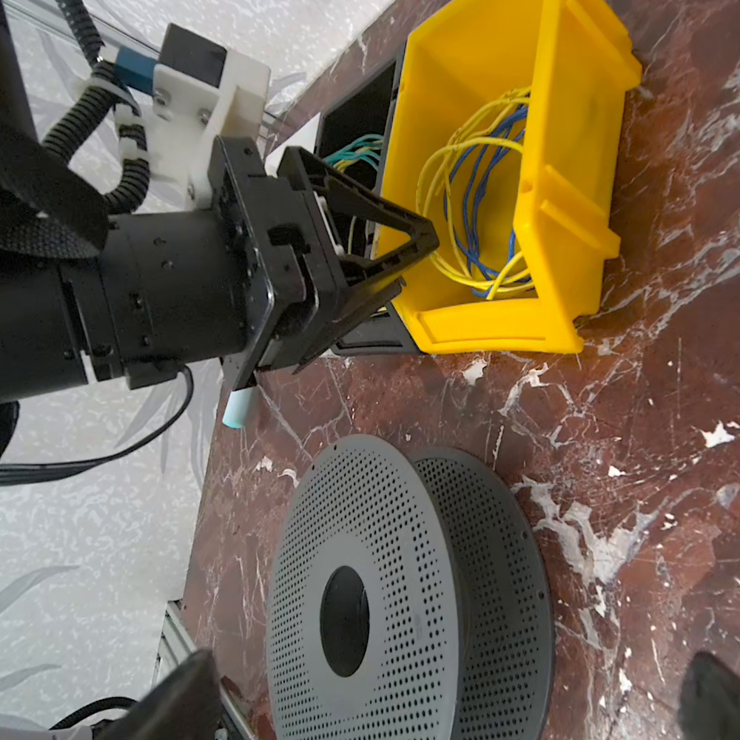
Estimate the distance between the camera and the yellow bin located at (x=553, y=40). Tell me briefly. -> Maybe 21.5 centimeters.
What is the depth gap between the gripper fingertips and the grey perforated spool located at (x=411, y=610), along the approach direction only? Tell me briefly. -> Roughly 10.7 centimeters ahead of the tips.
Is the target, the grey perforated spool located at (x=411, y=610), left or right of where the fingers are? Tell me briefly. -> Left, I think.
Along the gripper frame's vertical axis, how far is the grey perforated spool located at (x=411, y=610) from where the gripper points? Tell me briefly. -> It's 11.0 centimeters down in the gripper's frame.
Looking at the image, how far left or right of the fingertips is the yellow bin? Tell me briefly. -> Estimate: 5.0 centimeters to the right.
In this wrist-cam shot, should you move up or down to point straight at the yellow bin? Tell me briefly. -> Go up.
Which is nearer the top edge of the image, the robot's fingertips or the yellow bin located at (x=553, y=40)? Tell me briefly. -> The yellow bin located at (x=553, y=40) is closer to the top edge than the robot's fingertips.
